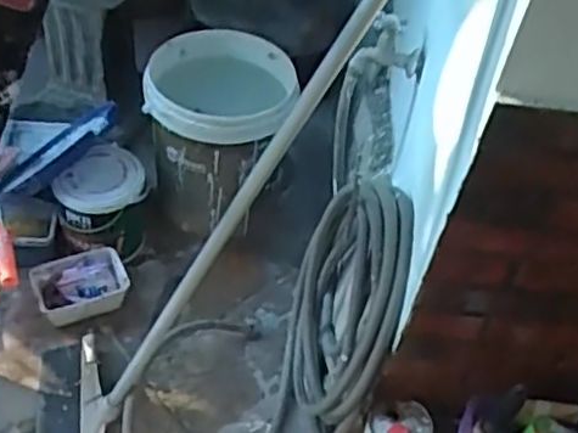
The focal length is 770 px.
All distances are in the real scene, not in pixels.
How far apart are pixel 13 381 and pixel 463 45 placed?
1.013m

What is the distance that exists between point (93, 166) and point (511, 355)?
2.987ft

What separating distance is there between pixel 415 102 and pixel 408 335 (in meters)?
0.383

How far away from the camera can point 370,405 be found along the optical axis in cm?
119.5

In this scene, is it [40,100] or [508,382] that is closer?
[508,382]

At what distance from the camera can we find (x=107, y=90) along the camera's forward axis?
183.6cm

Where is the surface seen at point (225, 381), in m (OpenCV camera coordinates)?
(-0.120, 0.314, 1.479)

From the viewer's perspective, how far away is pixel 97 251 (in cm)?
157.3

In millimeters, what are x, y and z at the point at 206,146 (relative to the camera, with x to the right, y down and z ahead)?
(-162, -137, 1520)

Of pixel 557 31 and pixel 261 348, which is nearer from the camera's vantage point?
pixel 557 31

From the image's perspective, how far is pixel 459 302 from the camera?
1.037 meters

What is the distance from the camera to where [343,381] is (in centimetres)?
121.3

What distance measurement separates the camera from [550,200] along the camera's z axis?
2.896 feet

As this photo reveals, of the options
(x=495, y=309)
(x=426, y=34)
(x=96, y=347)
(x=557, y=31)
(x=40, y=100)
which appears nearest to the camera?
(x=557, y=31)

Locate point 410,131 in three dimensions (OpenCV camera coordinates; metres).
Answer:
(0.201, -0.139, 1.272)

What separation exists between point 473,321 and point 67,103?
1.227m

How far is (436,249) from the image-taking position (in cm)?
95.8

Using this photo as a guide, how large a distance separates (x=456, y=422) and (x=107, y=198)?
81.4 cm

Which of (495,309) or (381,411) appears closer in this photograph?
(495,309)

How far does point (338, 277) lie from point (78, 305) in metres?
0.521

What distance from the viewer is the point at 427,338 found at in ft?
3.563

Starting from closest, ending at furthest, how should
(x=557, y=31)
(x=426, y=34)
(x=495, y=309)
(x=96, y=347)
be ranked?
(x=557, y=31)
(x=495, y=309)
(x=426, y=34)
(x=96, y=347)

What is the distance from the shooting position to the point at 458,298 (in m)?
1.034
